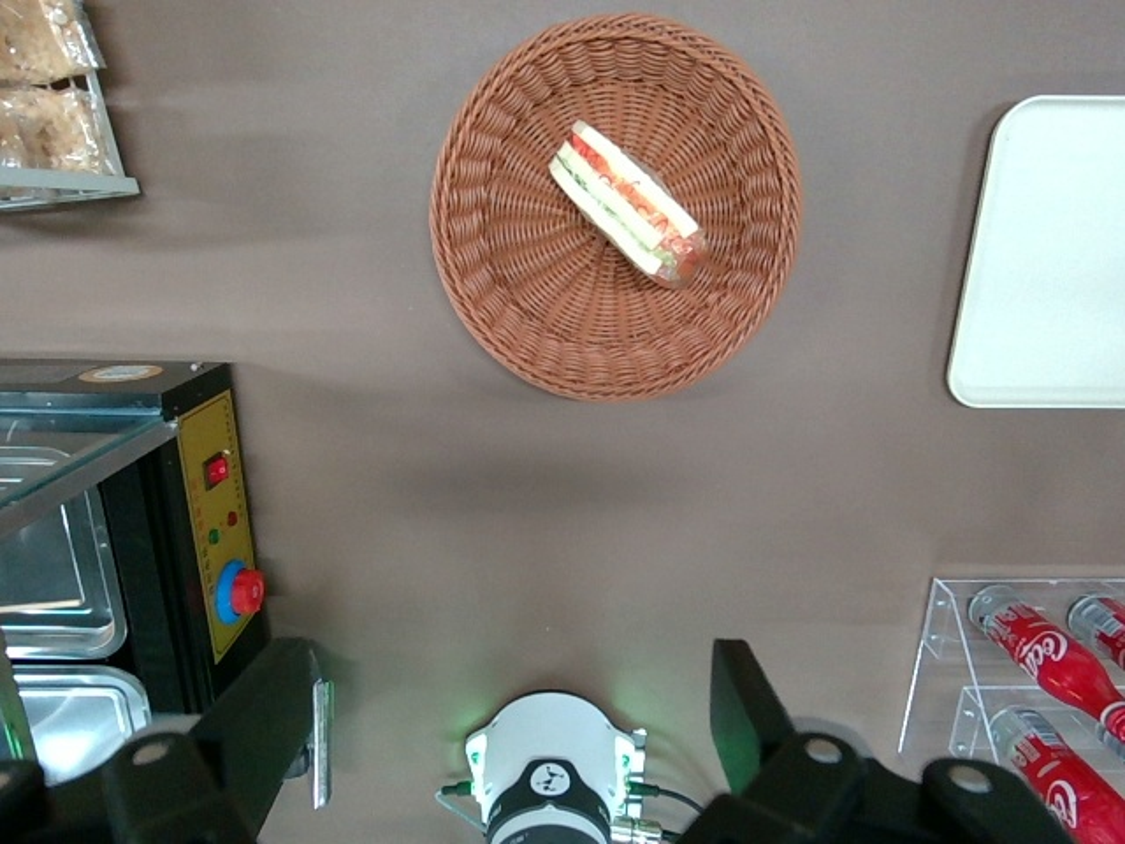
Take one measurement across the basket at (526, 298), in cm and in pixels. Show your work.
Real size ≈ 29.0 cm
Opposite edges: (429, 207), (800, 207)
Size in pixels = 800 − 429 = 371 px
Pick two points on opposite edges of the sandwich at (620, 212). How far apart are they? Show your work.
Real size ≈ 5.2 cm
Opposite edges: (601, 232), (653, 179)
Size in pixels = √((653 − 601)² + (232 − 179)²) = 74 px
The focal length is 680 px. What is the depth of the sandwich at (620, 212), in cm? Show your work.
Depth = focal length × real size ÷ size in pixels = 680 × 5.2 ÷ 74 = 47.8 cm
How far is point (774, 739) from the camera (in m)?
0.112
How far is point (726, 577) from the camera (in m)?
0.699
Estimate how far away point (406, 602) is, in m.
0.706
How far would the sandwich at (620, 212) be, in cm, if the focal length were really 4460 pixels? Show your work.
Depth = focal length × real size ÷ size in pixels = 4460 × 5.2 ÷ 74 = 313.4 cm
